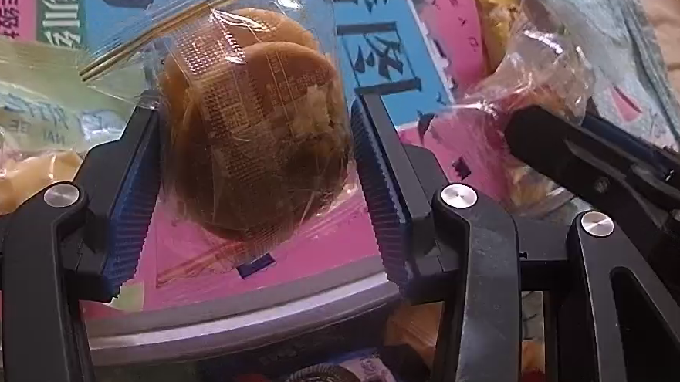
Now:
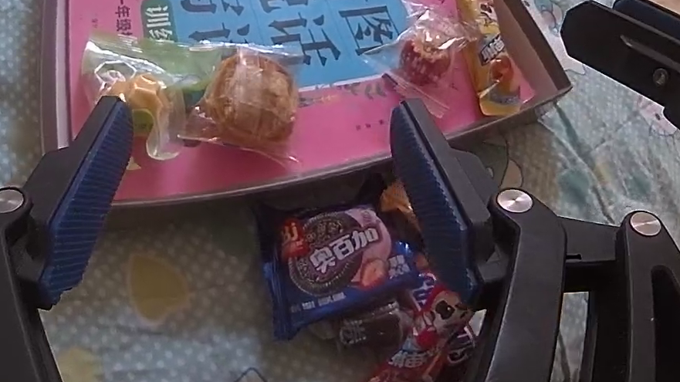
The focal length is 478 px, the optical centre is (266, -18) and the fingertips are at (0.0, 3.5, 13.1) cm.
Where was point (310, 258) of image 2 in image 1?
out of view
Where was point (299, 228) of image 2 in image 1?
out of view
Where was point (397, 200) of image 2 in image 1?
[406, 331]
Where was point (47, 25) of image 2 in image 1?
out of view
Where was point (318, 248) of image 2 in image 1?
out of view
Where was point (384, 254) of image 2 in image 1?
out of view
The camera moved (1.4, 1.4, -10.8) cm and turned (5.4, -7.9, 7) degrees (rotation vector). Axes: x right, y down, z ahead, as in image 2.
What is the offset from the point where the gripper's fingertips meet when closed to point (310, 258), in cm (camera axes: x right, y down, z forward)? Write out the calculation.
Same point in image 1: out of view, so can't triangulate
Depth by eye ≈ 18.7 cm
Right of the camera ≈ 2.0 cm
Down from the camera ≈ 12.3 cm
From the fingertips = (right, down, depth) − fingertips = (2.0, 12.3, 18.7) − (0.0, 3.5, 13.1) = (2.0, 8.8, 5.6) cm
If I closed now, would that point be between the fingertips? no
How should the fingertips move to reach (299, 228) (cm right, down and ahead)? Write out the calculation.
Same point in image 1: out of view, so can't triangulate
Depth by eye ≈ 19.4 cm
Right of the camera ≈ 1.5 cm
Down from the camera ≈ 11.1 cm
From the fingertips = (right, down, depth) − fingertips = (1.5, 11.1, 19.4) − (0.0, 3.5, 13.1) = (1.5, 7.6, 6.3) cm
If I closed now, would that point be between the fingertips? no
